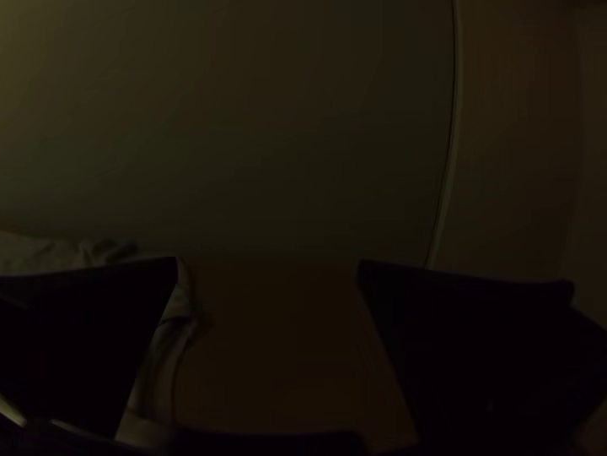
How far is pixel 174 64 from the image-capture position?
1.518 feet

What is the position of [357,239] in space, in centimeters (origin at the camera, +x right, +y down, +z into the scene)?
(12.6, 2.8, 66.5)

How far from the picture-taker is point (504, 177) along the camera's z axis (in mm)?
689

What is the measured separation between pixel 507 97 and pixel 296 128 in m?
0.644

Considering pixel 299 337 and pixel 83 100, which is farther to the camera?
pixel 83 100

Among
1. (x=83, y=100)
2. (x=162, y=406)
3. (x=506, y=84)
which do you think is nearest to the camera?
(x=162, y=406)

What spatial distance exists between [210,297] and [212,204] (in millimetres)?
213

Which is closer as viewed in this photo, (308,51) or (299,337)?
(299,337)

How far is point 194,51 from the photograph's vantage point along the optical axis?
466 mm

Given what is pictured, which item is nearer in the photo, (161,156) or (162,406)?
(162,406)

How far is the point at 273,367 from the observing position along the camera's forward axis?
30.3cm

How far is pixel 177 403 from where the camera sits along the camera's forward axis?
0.219 meters

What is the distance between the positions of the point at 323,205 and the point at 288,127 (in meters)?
0.179

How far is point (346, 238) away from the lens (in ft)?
2.156

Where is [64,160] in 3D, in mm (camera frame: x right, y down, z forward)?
(-508, -129, 452)

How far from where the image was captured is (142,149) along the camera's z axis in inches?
19.48

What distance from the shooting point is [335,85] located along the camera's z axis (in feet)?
1.827

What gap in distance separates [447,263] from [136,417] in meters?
0.787

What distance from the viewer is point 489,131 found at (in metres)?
0.649

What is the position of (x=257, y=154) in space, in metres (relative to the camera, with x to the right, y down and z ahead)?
(-0.090, -0.144, 0.558)

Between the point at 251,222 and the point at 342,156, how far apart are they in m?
0.237

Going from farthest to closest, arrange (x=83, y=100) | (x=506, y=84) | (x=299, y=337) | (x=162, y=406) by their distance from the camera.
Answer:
(x=506, y=84) → (x=83, y=100) → (x=299, y=337) → (x=162, y=406)

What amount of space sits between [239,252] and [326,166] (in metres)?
0.258
